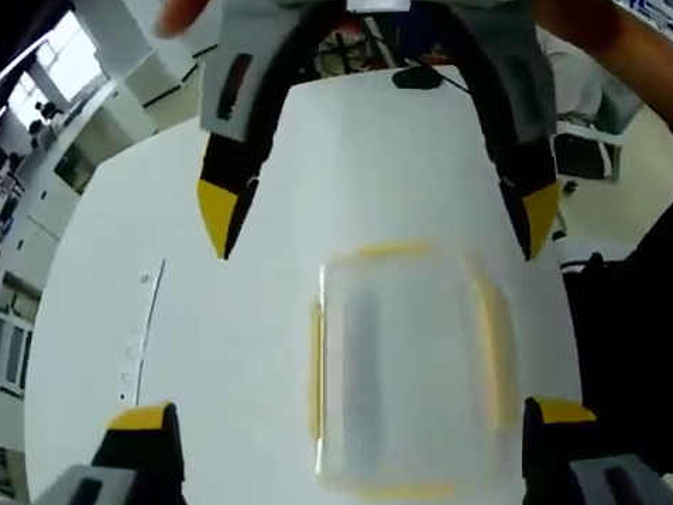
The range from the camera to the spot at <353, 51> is 222 cm.
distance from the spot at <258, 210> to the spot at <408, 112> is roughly 31 cm
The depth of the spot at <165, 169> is 59 cm.
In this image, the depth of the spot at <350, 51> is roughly 223 cm.
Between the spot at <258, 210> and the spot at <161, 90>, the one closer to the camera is the spot at <258, 210>.
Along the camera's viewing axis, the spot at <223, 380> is 32 cm out.
